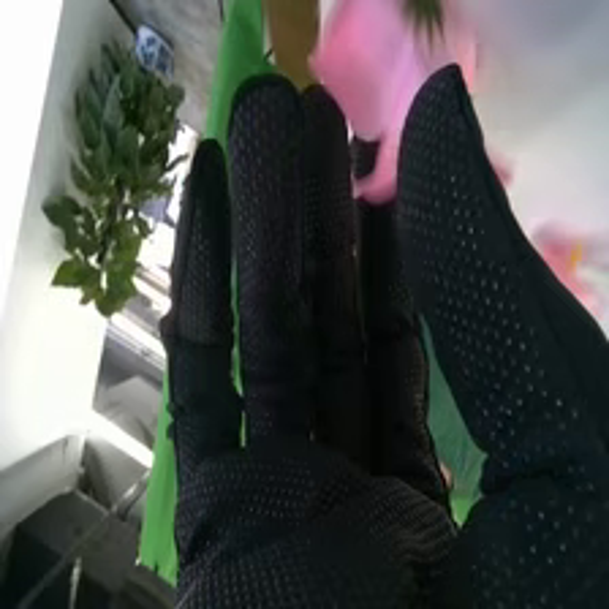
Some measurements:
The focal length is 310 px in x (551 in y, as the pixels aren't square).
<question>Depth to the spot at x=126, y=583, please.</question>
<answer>2.34 m.</answer>
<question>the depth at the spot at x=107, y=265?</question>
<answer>2.51 m.</answer>
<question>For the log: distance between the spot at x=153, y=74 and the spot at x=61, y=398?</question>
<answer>1.71 m.</answer>
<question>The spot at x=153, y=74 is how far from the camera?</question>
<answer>2.37 m.</answer>
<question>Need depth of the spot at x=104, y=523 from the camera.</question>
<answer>2.59 m.</answer>
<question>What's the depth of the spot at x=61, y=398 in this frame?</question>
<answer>2.57 m.</answer>
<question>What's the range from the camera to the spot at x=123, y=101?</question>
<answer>2.36 m.</answer>
